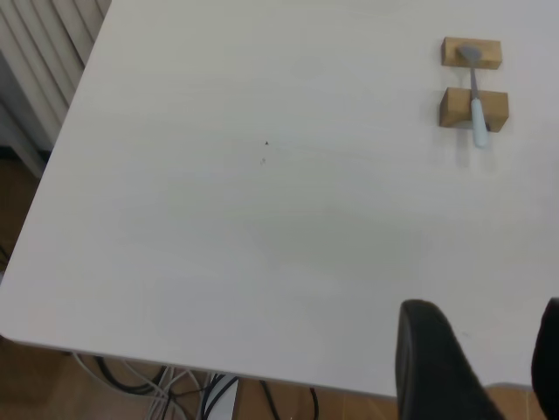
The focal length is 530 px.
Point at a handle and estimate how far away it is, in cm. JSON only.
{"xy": [480, 130], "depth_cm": 52.3}
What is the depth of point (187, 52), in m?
0.615
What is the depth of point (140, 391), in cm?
131.8
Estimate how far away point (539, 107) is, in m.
0.572
